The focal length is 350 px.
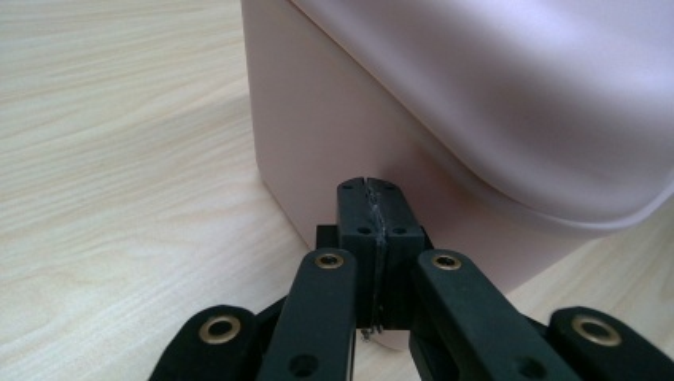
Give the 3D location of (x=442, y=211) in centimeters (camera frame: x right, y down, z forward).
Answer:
(2.7, 0.5, 8.8)

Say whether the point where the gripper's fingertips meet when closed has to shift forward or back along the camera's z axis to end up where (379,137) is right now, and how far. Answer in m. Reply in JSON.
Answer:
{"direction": "back", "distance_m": 0.020}

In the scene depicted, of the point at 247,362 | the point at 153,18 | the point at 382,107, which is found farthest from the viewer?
the point at 153,18

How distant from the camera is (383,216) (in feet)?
0.28

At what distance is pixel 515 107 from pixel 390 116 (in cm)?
3.0

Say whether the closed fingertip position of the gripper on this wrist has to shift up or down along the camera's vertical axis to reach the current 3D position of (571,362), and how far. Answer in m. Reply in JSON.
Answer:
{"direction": "down", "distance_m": 0.020}

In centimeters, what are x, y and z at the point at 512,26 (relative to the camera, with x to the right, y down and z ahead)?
(3.2, -3.0, 6.3)

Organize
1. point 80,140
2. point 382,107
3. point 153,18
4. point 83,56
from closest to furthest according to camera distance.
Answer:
point 382,107 → point 80,140 → point 83,56 → point 153,18

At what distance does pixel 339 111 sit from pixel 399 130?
0.02 metres

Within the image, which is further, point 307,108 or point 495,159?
point 307,108

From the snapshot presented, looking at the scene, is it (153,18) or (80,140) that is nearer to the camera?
(80,140)

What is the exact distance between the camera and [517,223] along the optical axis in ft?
0.24

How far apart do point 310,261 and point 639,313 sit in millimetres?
224

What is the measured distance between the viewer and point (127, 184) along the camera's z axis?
0.21m

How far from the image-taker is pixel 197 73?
27.8 centimetres

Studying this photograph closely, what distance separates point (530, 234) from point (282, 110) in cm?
11.1

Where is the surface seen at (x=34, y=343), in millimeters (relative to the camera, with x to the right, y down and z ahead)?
(-133, 67, 151)

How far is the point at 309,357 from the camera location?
51 millimetres

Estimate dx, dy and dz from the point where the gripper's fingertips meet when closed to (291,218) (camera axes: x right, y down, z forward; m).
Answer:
(-0.035, 0.008, 0.083)

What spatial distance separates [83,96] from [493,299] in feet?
0.96

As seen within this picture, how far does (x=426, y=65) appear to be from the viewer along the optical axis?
0.07 meters

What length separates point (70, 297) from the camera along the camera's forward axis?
0.536ft

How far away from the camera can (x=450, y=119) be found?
0.236 ft

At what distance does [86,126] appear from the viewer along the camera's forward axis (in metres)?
0.23

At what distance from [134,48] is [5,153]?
0.13 metres

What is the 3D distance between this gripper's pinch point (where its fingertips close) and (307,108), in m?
0.04
